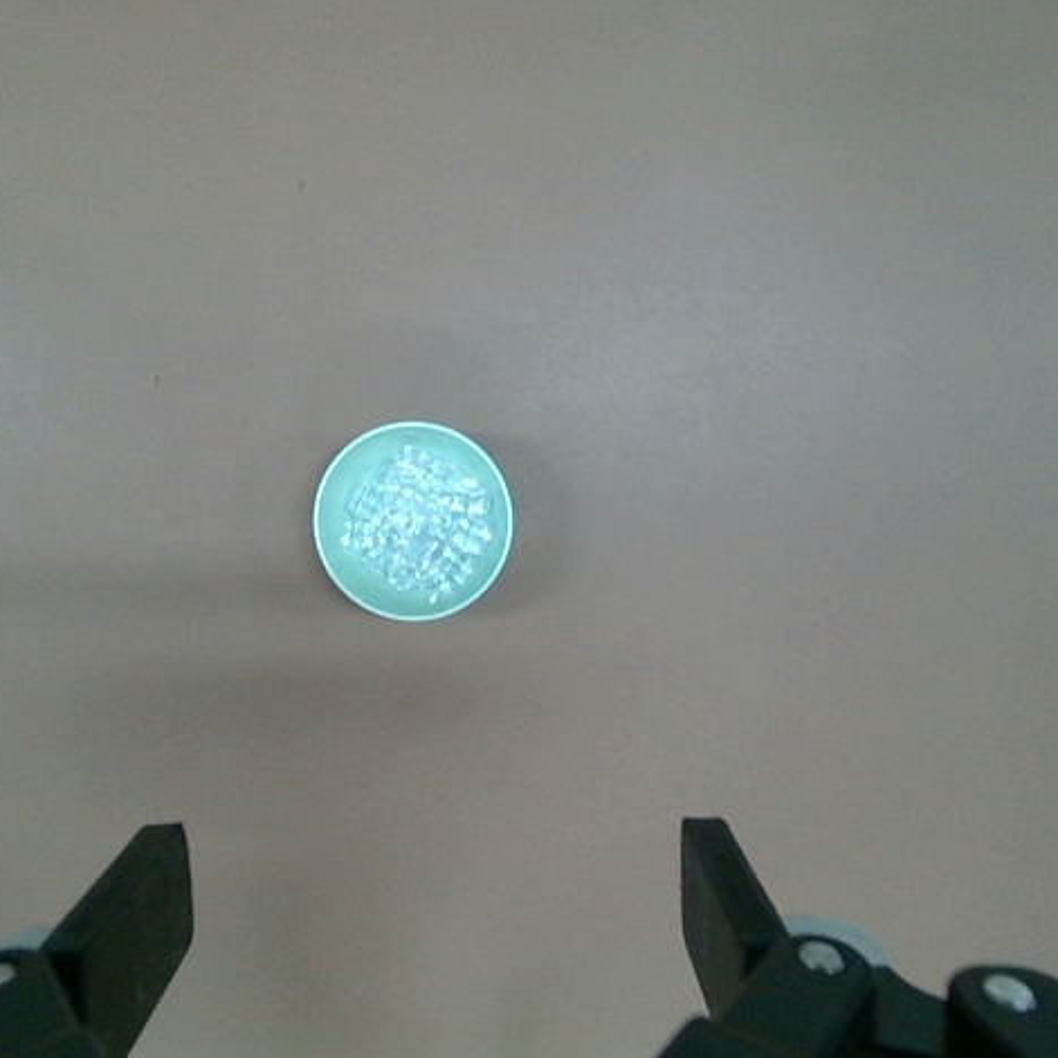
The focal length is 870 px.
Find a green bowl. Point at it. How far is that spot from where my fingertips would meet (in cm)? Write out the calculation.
Where the fingertips would meet: pixel (435, 838), depth ≈ 16.4 cm
Green bowl: pixel (376, 450), depth ≈ 61.3 cm
Ahead = object depth − fingertip depth = 61.3 − 16.4 = 44.9 cm
Right of the fingertips ≈ -7.1 cm
Down from the fingertips ≈ -11.0 cm
Distance = √(ahead² + right² + down²) = √(44.9² + (-7.1)² + (-11.0)²) = 46.8 cm
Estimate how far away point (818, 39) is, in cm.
60.4
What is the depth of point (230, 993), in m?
0.67
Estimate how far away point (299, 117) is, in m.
0.61
